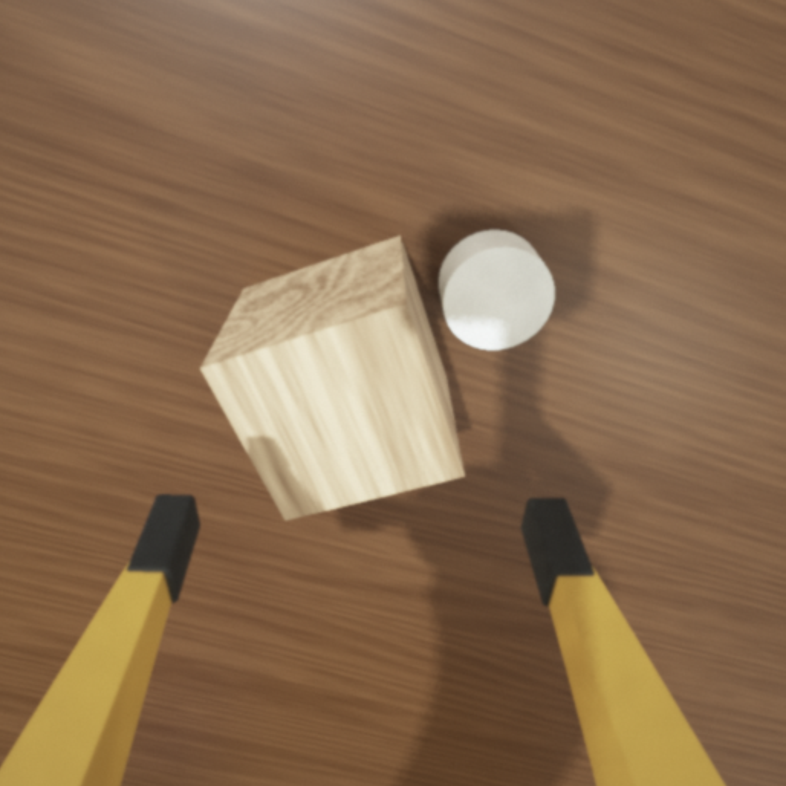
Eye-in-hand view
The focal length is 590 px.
the cap near (496,289) z distance from camera: 7.6 in.
the block near (337,383) ahead of fingertips along the gripper's axis: 1.8 in.
the cap near (496,289) horizontal side vs hand: Right.
claw tip to the point at (257,31) distance: 5.7 in.
sideways offset of the block near (337,383) from fingertips: Left 0.3 in.
